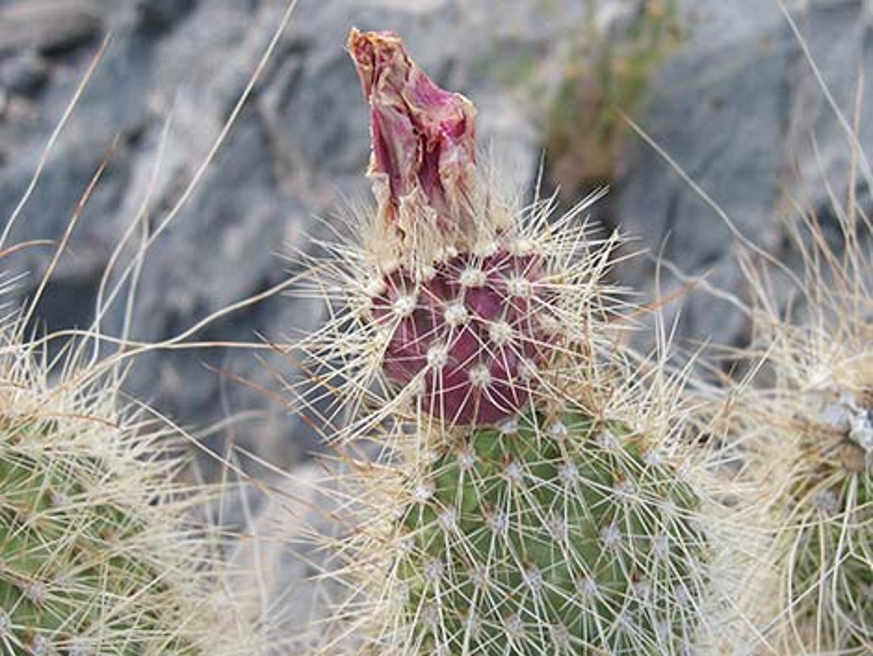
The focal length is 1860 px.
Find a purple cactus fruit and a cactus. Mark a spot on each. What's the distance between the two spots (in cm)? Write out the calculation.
Purple cactus fruit: pixel (443, 249), depth ≈ 24.9 cm
Cactus: pixel (493, 415), depth ≈ 25.6 cm
Offset in the image plane ≈ 2.4 cm
Depth offset = 25.6 - 24.9 = 0.7 cm
Straight-line distance = sqrt(offset in the image plane^2 + depth offset^2) = sqrt(2.4^2 + 0.7^2) = 2.5 cm
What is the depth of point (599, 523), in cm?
26.1
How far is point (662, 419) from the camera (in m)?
0.275
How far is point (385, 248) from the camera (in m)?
0.253
